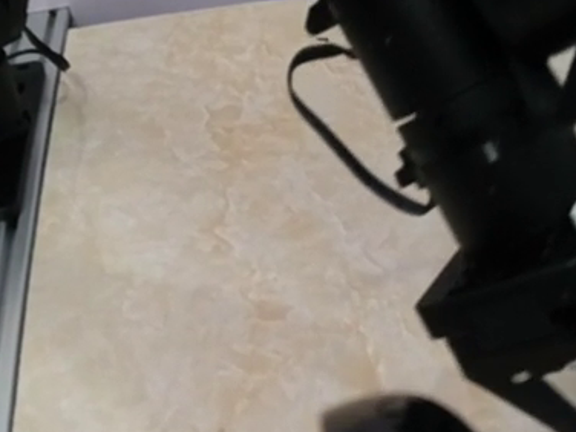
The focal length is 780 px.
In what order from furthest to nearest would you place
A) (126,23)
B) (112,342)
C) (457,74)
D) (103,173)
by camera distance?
1. (126,23)
2. (103,173)
3. (112,342)
4. (457,74)

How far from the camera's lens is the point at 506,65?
242mm

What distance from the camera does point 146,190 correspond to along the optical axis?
0.518 meters

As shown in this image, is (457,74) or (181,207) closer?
(457,74)

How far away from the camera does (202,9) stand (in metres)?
0.717

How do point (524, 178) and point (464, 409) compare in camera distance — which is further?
point (464, 409)

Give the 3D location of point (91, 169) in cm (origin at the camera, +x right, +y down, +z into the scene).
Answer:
(-13.8, -3.3, 54.0)

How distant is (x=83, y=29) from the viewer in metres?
0.707

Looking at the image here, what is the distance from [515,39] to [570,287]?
2.98 inches

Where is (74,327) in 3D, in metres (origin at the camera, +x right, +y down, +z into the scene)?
(-0.121, 0.062, 0.429)

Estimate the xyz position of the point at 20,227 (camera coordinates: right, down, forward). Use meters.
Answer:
(-0.175, 0.007, 0.497)

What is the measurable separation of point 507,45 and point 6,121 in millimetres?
426

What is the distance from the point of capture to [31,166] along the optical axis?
546 millimetres

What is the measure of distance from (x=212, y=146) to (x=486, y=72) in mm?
330

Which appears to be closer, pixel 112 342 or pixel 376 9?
pixel 376 9

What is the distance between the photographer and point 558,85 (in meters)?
0.243

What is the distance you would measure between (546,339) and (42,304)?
0.302 metres

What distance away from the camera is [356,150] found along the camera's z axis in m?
0.536

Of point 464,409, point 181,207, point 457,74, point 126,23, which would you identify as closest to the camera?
point 457,74

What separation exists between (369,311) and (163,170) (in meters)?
0.189

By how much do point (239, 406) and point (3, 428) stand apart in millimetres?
123

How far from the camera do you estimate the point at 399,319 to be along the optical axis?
0.419 meters

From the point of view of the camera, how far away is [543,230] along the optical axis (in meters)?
0.250
